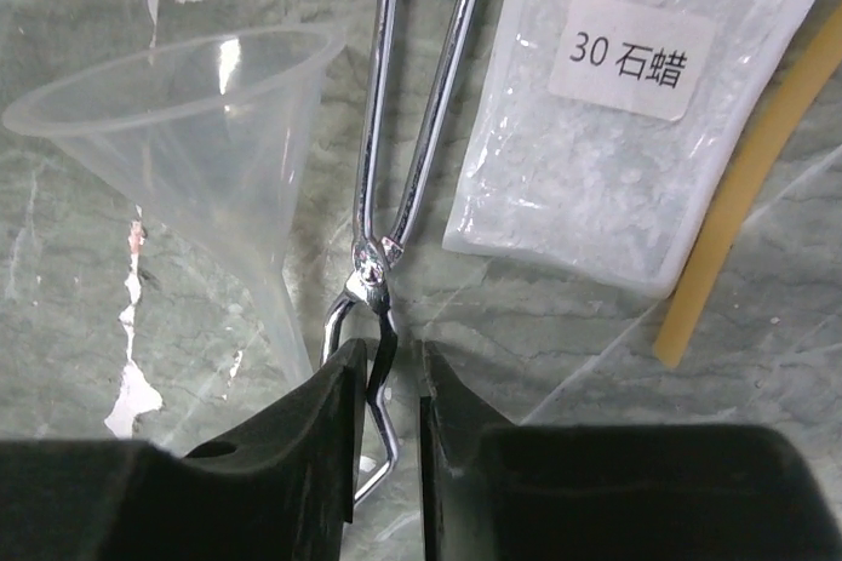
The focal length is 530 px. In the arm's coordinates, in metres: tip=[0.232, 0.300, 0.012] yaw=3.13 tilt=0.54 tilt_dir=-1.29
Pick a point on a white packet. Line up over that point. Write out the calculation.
White packet: at (589, 178)
Going straight down, the gripper lands at: (392, 352)
Gap right in the image ~ 0.048 m
Gap up in the image ~ 0.052 m
Image right, in the arm's axes = (cos(yaw), sin(yaw)) = (cos(3.13), sin(3.13)) = (-1.000, 0.012)
Image up, in the arm's axes = (-sin(yaw), cos(yaw)) = (-0.012, -1.000)
Move = gap right * image right + gap up * image up = 0.048 * (-1.000, 0.012) + 0.052 * (-0.012, -1.000) = (-0.049, -0.051) m
New position = tip + move = (0.232, 0.300) + (-0.049, -0.051) = (0.183, 0.249) m
Distance to move = sqrt((-0.049)**2 + (-0.051)**2) = 0.071 m
Lined up already (within 0.02 m)? 0.071 >= 0.02, so no
